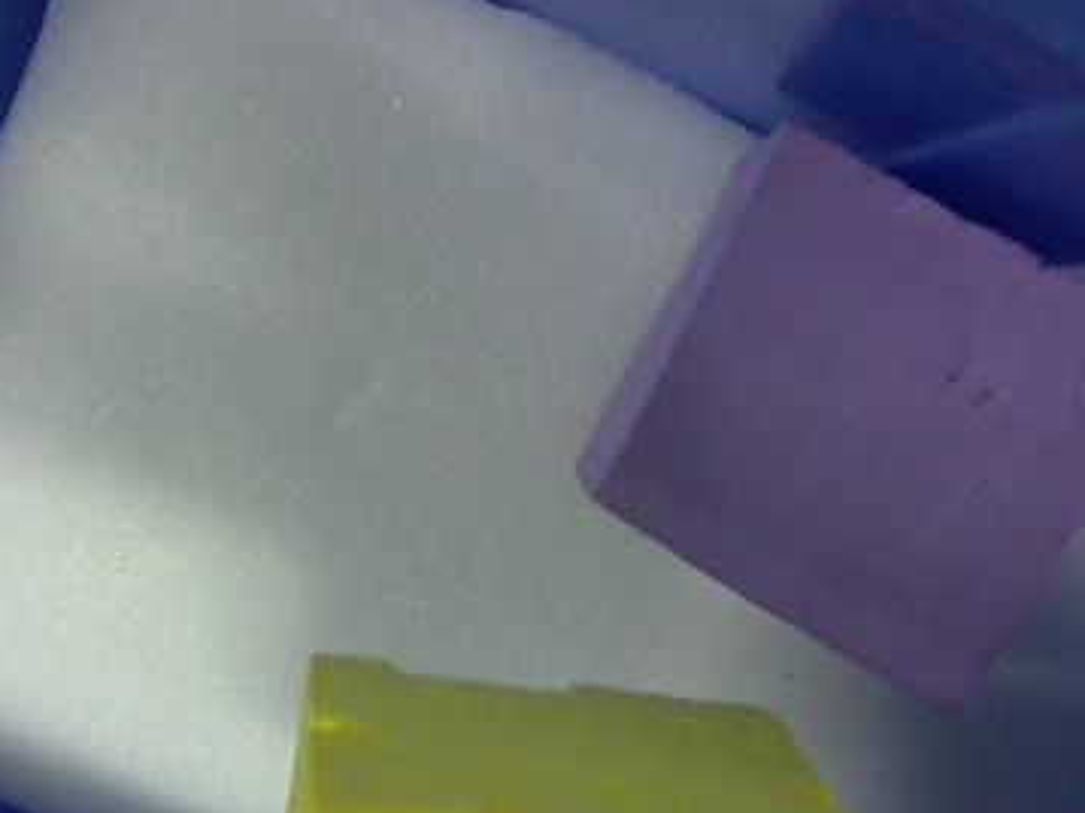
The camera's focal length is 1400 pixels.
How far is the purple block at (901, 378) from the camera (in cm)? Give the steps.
Real size ≈ 5.6 cm
Endpoints: (773, 610), (983, 231)
Size in the image = √((983 - 773)² + (610 - 231)²) = 433 px
Distance = focal length · real size / size in the image = 1400 · 5.6 / 433 = 18.1 cm
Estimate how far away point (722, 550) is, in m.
0.188
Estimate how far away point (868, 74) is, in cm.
16.8
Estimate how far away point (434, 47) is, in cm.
23.4
